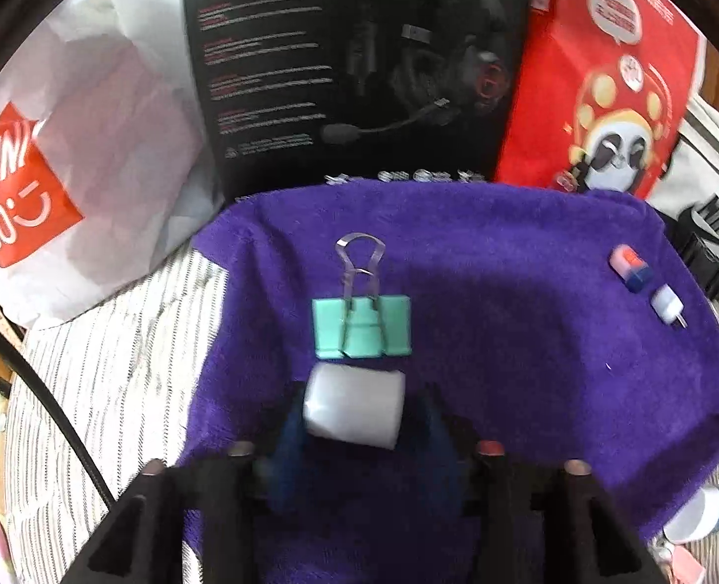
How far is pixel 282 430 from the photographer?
0.273ft

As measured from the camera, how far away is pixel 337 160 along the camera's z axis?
18.9 cm

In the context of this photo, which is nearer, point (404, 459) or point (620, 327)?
point (404, 459)

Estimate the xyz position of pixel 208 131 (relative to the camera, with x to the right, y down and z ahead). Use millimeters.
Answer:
(-93, -101, 152)

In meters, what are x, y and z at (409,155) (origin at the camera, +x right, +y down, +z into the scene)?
(0.034, -0.095, 0.195)

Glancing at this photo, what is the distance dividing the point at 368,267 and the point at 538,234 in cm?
12.5

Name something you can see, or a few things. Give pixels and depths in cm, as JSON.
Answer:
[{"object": "purple towel", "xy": [519, 291], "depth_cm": 16.1}, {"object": "white cylinder", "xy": [353, 412], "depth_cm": 9.5}, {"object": "green binder clip", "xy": [362, 325], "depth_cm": 13.1}]

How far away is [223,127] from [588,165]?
275 millimetres

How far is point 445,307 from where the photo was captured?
15.4cm

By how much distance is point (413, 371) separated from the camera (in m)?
0.132

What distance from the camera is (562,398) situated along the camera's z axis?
11.9 centimetres

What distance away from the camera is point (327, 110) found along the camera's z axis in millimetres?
161

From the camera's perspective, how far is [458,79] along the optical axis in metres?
0.153

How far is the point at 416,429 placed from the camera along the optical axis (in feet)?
0.377

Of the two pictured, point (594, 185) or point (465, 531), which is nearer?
point (465, 531)

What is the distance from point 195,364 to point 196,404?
0.189ft

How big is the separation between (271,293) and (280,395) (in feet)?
0.157

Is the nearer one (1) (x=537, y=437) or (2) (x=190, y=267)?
(1) (x=537, y=437)
